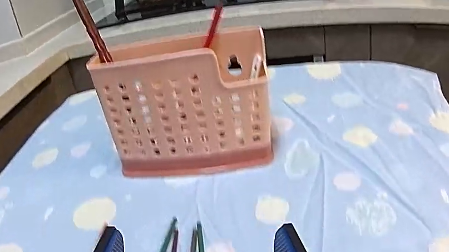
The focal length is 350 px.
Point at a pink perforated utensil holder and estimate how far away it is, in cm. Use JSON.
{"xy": [188, 118], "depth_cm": 36.5}
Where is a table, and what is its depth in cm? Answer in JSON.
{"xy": [419, 176], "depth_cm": 32.4}
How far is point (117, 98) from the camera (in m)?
0.36
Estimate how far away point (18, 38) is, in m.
0.89
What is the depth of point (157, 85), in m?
0.35
